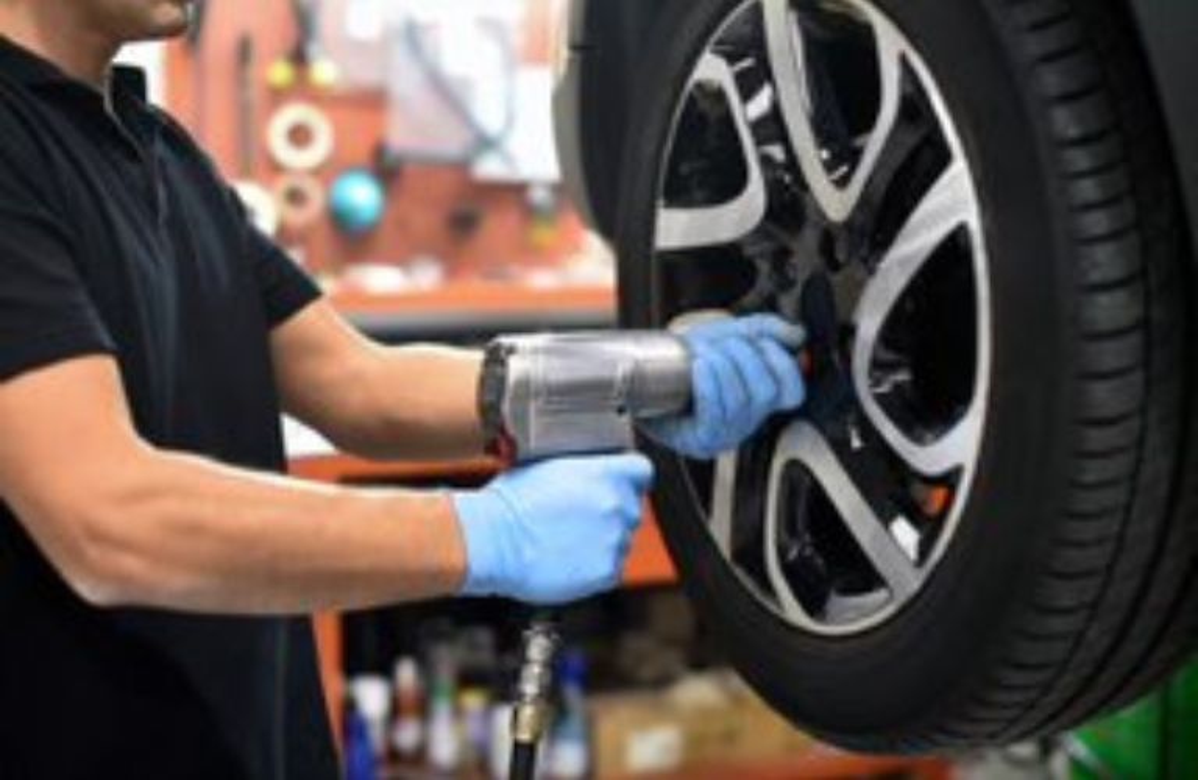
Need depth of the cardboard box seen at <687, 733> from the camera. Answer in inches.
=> 169.3 inches
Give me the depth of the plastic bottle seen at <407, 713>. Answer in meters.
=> 4.183 meters
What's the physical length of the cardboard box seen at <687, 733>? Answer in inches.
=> 14.6 inches
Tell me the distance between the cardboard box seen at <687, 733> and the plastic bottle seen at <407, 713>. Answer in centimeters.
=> 49.2 centimeters
